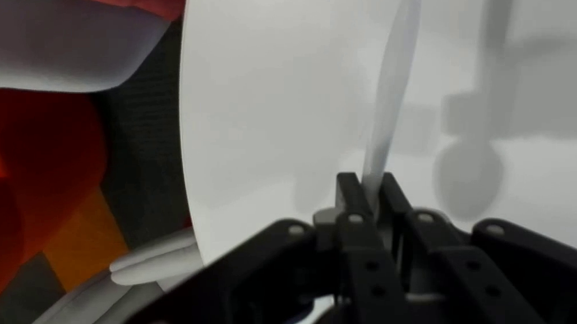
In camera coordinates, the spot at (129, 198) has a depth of 129 cm.
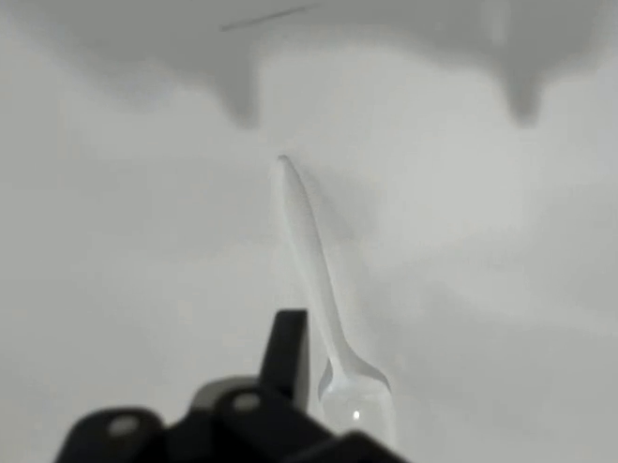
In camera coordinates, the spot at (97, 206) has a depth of 26 cm.
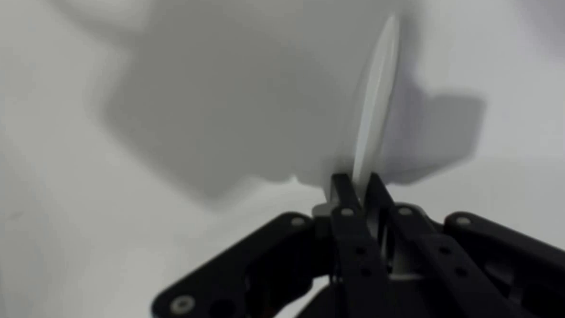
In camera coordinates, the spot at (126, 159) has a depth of 17 cm.
